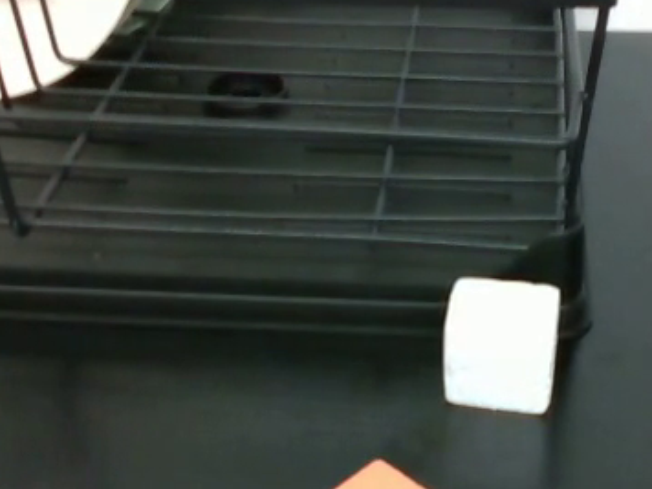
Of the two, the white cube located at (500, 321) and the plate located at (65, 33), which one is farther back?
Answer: the plate
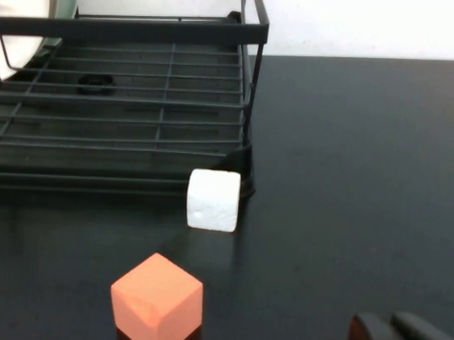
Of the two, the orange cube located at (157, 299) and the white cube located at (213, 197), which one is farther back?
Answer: the white cube
